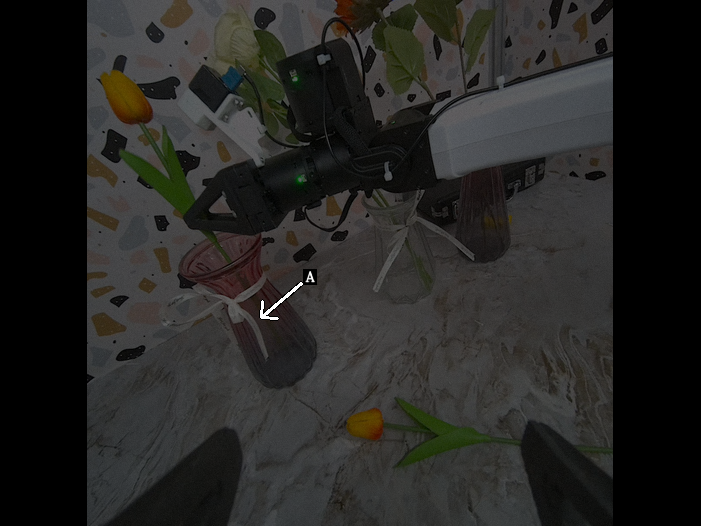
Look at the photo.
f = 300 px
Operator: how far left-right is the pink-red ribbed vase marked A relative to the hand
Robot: Left: 15.6 cm.
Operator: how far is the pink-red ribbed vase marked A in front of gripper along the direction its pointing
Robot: 25.5 cm.
